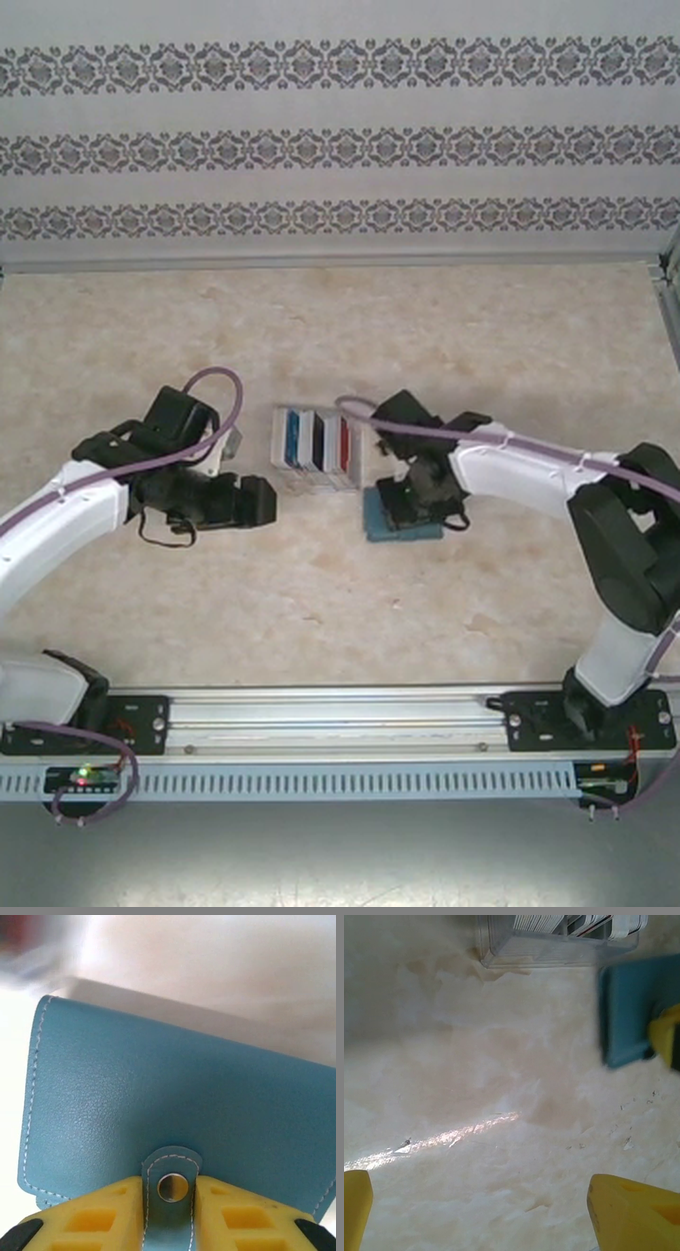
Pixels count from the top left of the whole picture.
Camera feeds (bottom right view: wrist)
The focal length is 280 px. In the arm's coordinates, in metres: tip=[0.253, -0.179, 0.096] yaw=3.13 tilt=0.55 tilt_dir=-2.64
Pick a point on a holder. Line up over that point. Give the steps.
Holder: at (644, 1000)
Where the gripper would land: (415, 1118)
Offset right in the image ≈ 0.183 m
Offset up in the image ≈ 0.076 m
Image right, in the arm's axes = (cos(yaw), sin(yaw)) = (cos(3.13), sin(3.13)) = (-1.000, 0.012)
Image up, in the arm's axes = (-sin(yaw), cos(yaw)) = (-0.012, -1.000)
Move = offset right * image right + offset up * image up = 0.183 * (-1.000, 0.012) + 0.076 * (-0.012, -1.000) = (-0.184, -0.074) m
Target = tip + move = (0.253, -0.179) + (-0.184, -0.074) = (0.069, -0.253) m
Length of the move = sqrt((-0.184)^2 + (-0.074)^2) = 0.198 m
Lined up to begin with (within 0.02 m)? 0.198 >= 0.02, so no
